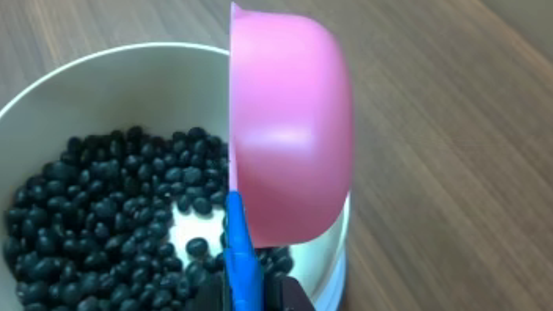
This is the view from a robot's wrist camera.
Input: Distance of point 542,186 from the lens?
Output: 361 mm.
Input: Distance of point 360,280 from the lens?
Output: 313 mm.
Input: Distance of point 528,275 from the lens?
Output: 324 mm.
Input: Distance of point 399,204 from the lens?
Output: 344 mm.
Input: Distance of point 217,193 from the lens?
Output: 283 mm.
